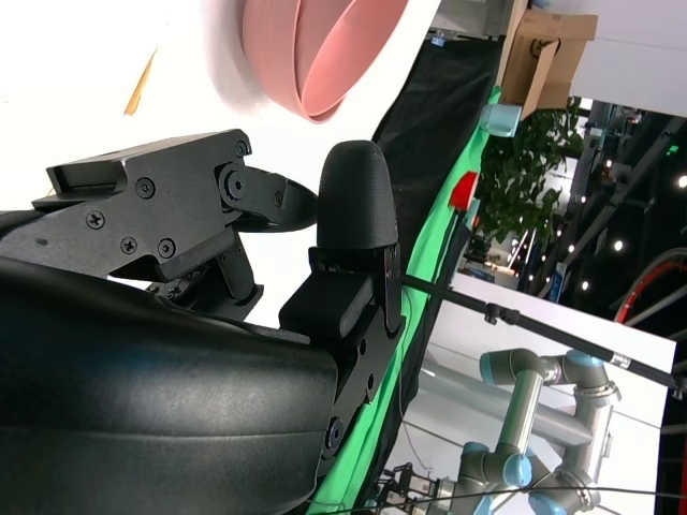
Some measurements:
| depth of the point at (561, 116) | 361 cm. |
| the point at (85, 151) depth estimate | 20 cm. |
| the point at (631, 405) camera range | 166 cm. |
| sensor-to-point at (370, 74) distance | 58 cm. |
